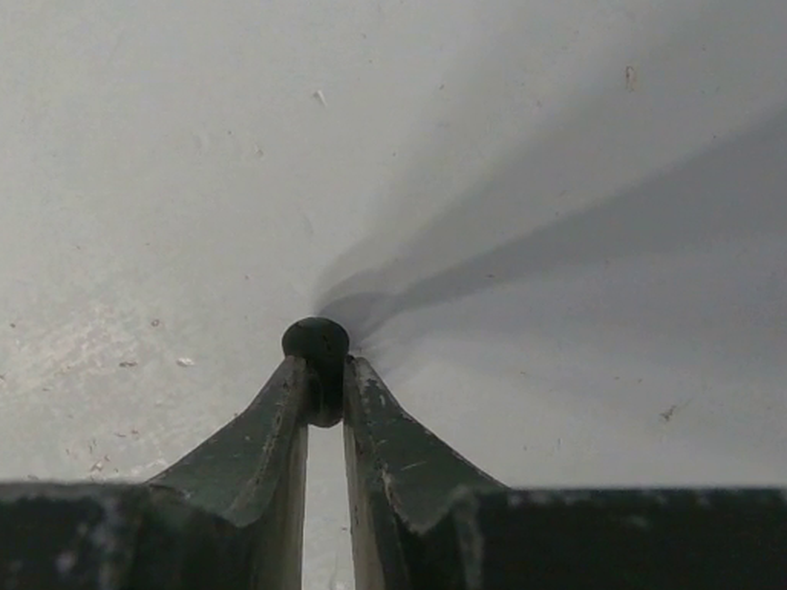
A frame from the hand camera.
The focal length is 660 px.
Give me the range from the camera to the tiny black earbud located at (x=317, y=344). Answer in cm.
15.7 cm
